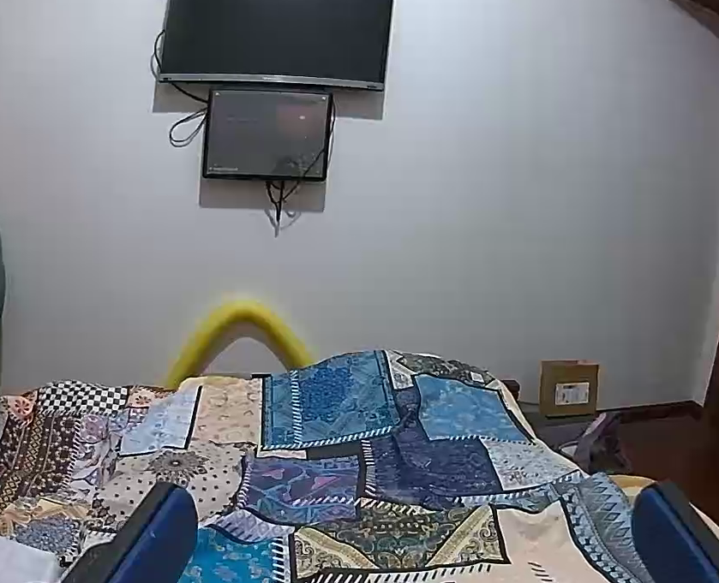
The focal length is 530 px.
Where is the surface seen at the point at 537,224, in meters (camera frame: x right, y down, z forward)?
(0.661, -0.258, 1.887)

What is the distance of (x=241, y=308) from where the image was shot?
5.683 ft

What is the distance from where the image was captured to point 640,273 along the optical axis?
201.6 cm

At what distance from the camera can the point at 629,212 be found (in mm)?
1950

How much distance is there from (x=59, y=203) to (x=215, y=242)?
579 mm

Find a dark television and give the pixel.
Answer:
[278, 22]

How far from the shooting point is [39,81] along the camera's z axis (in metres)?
1.474

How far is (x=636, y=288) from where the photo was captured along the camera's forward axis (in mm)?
2027

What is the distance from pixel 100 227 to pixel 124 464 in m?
1.084

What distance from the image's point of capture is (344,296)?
5.938 feet

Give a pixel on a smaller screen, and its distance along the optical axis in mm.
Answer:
(267, 133), 1592 mm

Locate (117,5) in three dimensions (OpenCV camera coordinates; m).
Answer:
(-0.846, -0.986, 1.478)

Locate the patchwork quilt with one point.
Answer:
(330, 470)

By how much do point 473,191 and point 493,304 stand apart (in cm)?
42.7

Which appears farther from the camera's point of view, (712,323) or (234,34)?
(712,323)

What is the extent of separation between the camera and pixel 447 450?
0.795 metres

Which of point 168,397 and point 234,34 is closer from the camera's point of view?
point 168,397

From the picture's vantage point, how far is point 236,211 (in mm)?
1693

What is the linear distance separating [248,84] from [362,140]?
0.425 metres

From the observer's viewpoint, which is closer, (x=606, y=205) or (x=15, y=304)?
(x=15, y=304)
